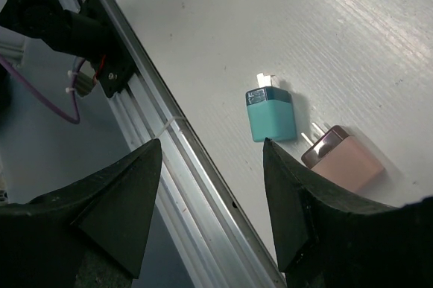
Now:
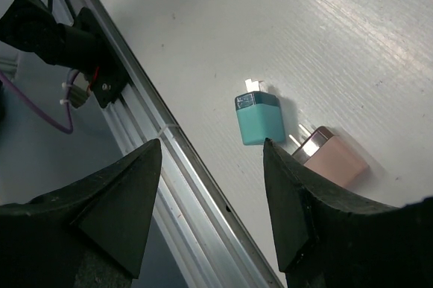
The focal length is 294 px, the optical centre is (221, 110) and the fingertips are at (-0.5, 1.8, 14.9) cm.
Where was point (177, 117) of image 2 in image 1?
[184, 110]
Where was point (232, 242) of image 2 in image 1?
[237, 240]
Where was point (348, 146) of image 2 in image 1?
[363, 147]
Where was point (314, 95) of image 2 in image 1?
[329, 92]
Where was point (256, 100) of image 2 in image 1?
[268, 96]
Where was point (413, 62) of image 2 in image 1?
out of view
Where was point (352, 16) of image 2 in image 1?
[372, 10]
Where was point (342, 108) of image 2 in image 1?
[358, 106]
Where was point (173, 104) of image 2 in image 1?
[180, 96]
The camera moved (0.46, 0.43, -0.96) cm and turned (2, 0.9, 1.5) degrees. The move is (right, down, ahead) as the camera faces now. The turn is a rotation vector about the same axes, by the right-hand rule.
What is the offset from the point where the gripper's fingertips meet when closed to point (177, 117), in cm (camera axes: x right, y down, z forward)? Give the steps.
Match in image 1: (184, 110)
Lens distortion: small
With the camera's turn undone = (184, 110) rotated by (-2, -0.9, -1.5) degrees = (179, 121)
Parallax in y = 121 − 117 = 4 px, too small to triangulate
Depth ≈ 36.3 cm
Right of the camera = (x − centre x) × depth / focal length = (177 − 221) × 36.3 / 294 = -5.4 cm
Down from the camera = (y − centre y) × depth / focal length = (117 − 110) × 36.3 / 294 = 0.9 cm
From the fingertips = (right, down, depth) − fingertips = (-5.4, 0.9, 36.3) − (-0.5, 1.8, 14.9) = (-4.9, -0.9, 21.4) cm
Between the fingers? no
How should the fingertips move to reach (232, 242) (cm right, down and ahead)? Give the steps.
Match in image 1: (237, 240)
Lens distortion: small, but there's too little parallax to triangulate reliably
Depth ≈ 29.8 cm
Right of the camera ≈ 1.1 cm
Down from the camera ≈ 13.6 cm
From the fingertips = (right, down, depth) − fingertips = (1.1, 13.6, 29.8) − (-0.5, 1.8, 14.9) = (1.6, 11.8, 14.9) cm
Between the fingers? no
